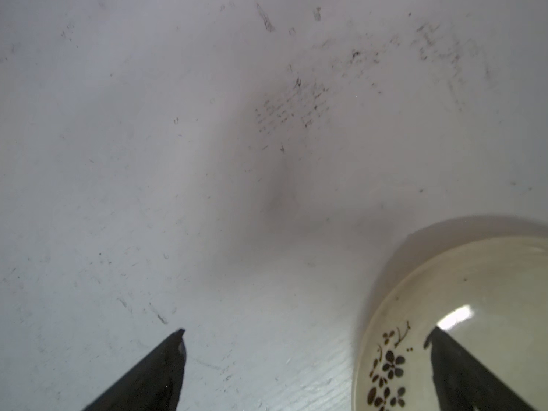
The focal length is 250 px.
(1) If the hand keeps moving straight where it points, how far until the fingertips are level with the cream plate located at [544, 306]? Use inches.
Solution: Approximately 1.0 in.
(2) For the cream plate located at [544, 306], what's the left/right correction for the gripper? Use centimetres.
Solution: For the cream plate located at [544, 306]: 11.7 cm right.
